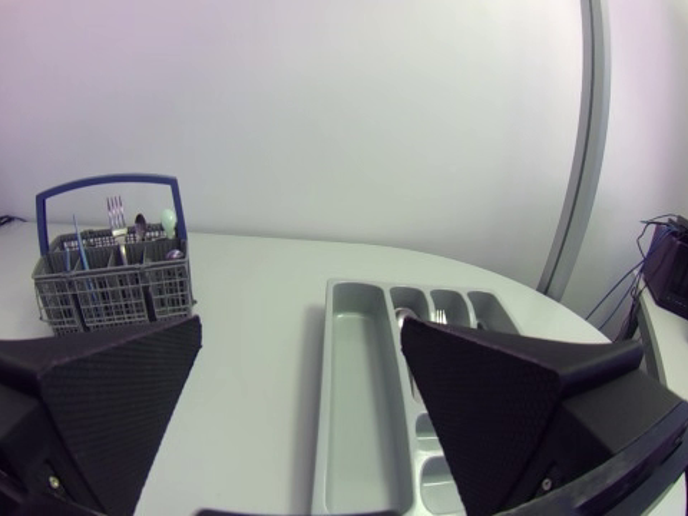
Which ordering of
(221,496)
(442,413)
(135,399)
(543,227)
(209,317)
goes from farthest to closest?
(543,227) > (209,317) > (221,496) > (442,413) > (135,399)

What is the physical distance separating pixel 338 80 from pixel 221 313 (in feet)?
1.761

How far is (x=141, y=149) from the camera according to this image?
64.9 cm

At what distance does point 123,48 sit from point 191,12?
0.194 metres

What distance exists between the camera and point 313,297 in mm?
549

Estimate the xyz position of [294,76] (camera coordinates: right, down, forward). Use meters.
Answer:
(-0.100, -0.396, 0.628)

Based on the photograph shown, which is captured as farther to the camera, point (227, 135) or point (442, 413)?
point (227, 135)

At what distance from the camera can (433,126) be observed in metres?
0.705

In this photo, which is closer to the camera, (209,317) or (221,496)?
(221,496)

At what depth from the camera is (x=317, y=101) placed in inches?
25.87

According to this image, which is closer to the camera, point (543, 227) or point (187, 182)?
point (187, 182)

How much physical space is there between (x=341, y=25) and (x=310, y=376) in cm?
68.9

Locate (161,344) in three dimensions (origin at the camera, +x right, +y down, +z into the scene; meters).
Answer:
(-0.049, 0.024, 0.077)

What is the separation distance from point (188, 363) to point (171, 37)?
0.782 metres

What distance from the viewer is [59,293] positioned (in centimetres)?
28.3

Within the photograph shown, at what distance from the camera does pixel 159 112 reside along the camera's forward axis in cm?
61.9

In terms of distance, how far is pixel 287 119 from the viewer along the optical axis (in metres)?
0.668

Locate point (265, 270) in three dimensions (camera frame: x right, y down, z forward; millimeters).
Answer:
(-149, 24, 614)

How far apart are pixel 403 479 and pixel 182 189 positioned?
0.739 meters

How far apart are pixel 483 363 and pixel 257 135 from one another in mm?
713

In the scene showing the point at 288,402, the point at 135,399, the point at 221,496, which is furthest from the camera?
the point at 288,402

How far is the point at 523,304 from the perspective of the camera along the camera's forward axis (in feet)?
1.941

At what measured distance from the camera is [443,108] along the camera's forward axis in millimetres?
688
